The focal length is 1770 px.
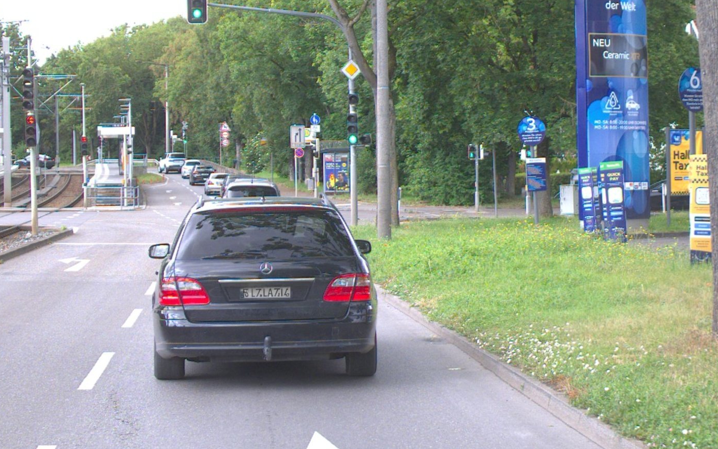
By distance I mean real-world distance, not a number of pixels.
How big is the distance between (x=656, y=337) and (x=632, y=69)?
26251 mm

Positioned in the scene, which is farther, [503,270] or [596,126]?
[596,126]

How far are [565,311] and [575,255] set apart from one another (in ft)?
20.7

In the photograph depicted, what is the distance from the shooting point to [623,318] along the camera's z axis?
1644 centimetres

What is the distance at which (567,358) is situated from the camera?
13.7 meters

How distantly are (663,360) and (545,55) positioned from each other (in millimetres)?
40858

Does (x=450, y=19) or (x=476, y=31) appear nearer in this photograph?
(x=450, y=19)

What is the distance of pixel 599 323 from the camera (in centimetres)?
1616

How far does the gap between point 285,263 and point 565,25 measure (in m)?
33.2

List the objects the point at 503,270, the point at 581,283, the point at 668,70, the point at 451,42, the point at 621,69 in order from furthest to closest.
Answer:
the point at 451,42 > the point at 668,70 > the point at 621,69 > the point at 503,270 > the point at 581,283

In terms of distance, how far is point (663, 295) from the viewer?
59.4 feet

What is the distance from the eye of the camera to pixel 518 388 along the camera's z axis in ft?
44.6

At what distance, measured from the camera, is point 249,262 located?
1296 centimetres

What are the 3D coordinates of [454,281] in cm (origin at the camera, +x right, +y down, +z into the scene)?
(122, 73, 2271)

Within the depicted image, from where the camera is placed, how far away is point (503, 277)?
2264 centimetres

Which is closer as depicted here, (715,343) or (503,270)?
(715,343)

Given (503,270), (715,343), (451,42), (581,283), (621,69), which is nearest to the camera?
(715,343)

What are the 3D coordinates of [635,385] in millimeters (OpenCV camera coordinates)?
(1839, 1062, 11825)

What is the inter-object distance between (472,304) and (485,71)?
90.8ft

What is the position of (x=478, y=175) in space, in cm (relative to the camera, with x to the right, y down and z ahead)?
(512, -210, 7587)

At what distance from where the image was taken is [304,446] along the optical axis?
10823 millimetres

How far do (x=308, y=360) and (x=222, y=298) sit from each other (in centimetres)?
77

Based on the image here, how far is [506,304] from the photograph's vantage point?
61.1 feet
